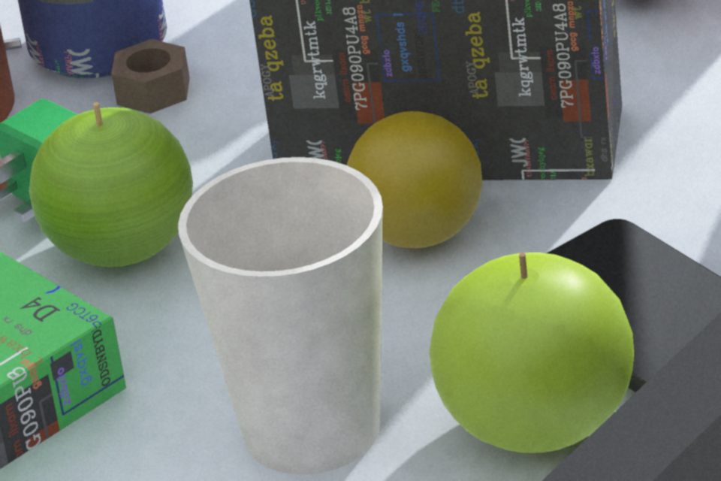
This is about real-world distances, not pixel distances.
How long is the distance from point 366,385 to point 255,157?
22.1 cm

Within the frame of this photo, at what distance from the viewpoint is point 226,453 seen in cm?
123.3

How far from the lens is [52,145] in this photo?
1319 mm

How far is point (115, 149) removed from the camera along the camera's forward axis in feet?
4.288

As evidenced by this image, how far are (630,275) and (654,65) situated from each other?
0.169 metres

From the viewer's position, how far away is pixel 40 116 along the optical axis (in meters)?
1.373

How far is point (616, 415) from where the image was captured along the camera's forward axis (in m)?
0.688

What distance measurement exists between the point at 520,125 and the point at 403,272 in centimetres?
8.4

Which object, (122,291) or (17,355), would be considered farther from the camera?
(122,291)

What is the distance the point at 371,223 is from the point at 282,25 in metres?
0.188

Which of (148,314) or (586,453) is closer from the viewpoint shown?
(586,453)

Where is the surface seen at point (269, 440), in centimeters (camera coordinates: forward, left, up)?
(121.1, 3.5, -7.6)

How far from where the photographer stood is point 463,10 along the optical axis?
1317mm

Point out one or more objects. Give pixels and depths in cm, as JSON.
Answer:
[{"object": "ball", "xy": [420, 176], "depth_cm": 129.4}]

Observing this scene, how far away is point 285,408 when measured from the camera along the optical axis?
119.5 centimetres

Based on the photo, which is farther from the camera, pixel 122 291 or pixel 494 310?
pixel 122 291

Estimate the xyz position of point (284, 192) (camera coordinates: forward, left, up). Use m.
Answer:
(1.215, 0.029, 0.018)

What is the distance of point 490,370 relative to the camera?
3.847ft
